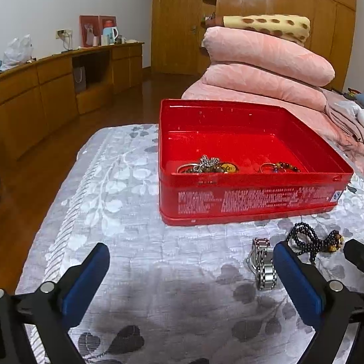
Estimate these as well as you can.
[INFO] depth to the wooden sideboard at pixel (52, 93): 1.234 m
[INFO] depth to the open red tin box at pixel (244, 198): 0.196 m
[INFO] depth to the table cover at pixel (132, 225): 0.212 m
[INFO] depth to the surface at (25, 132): 1.096 m
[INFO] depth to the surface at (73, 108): 1.518 m
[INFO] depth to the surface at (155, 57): 3.433 m
